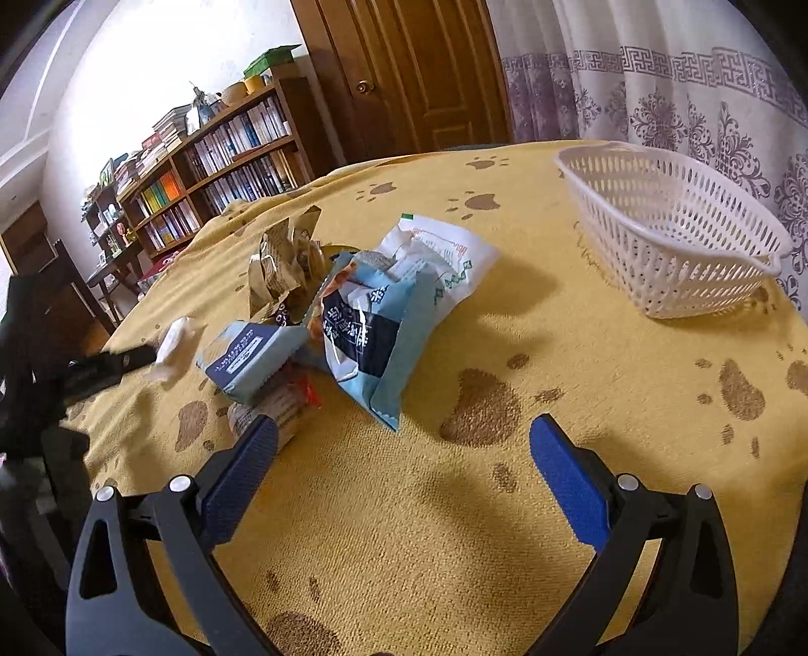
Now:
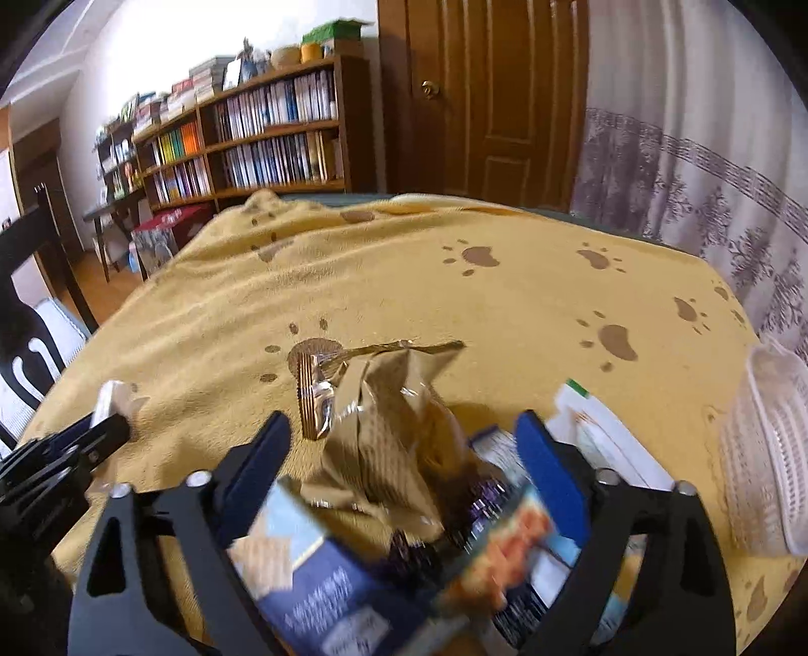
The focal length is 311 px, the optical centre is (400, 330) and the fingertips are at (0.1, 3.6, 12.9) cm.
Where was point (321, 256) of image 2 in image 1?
[274, 221]
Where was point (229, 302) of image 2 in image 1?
[216, 263]
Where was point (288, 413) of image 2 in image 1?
[249, 297]
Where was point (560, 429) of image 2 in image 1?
[391, 242]
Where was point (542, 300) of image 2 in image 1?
[423, 197]
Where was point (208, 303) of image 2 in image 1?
[203, 269]
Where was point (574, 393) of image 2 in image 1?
[406, 220]
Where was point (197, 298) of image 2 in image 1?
[196, 270]
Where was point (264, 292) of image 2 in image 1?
[238, 250]
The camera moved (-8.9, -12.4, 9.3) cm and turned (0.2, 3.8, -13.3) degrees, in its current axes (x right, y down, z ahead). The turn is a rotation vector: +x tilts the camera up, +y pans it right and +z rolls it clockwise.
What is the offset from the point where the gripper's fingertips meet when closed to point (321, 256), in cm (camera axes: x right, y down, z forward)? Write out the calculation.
In image 1: (274, 221)
Lens distortion: too large to triangulate
Depth ≈ 30.9 cm
Right of the camera ≈ -8.2 cm
Down from the camera ≈ -7.7 cm
Offset = (right, down, depth) - fingertips = (-8.2, -7.7, 30.9) - (0.1, 3.6, 12.9) = (-8.3, -11.3, 18.0) cm
Between the fingers? no
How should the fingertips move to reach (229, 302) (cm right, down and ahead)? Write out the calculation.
In image 1: (216, 263)
Lens distortion: too large to triangulate
Depth ≈ 26.0 cm
Right of the camera ≈ -16.2 cm
Down from the camera ≈ -2.7 cm
Offset = (right, down, depth) - fingertips = (-16.2, -2.7, 26.0) - (0.1, 3.6, 12.9) = (-16.3, -6.3, 13.1) cm
Between the fingers? no
